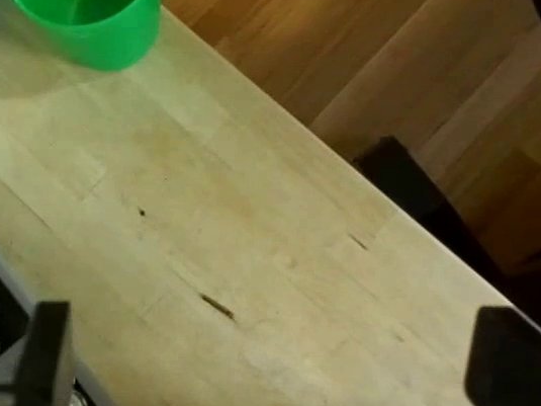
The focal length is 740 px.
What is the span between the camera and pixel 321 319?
1.318 ft

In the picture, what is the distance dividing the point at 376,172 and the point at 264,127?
2.733 feet

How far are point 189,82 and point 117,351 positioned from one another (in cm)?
15.7

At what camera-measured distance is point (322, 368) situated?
0.397m

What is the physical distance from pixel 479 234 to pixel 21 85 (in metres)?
1.025

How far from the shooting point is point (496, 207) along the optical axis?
1326 mm

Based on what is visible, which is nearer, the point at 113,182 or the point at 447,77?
the point at 113,182

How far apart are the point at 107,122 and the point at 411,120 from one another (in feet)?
3.252

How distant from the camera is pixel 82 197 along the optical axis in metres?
0.409

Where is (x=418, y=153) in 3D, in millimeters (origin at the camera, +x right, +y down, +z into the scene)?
(243, -82, 1340)

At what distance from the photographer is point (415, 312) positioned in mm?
405

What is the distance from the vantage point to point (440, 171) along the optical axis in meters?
1.336

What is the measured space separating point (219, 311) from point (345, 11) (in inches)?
42.28

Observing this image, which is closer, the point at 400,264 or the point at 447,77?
the point at 400,264

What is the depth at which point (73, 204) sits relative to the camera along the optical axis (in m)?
0.409

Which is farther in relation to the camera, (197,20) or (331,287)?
(197,20)

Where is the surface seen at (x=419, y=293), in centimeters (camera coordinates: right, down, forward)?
(7.5, 4.7, 40.7)

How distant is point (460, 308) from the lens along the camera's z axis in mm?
406

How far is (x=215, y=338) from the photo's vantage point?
1.304 ft

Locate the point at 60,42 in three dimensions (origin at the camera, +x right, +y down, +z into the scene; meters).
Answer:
(-0.105, -0.081, 0.364)

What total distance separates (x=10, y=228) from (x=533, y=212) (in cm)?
108.2
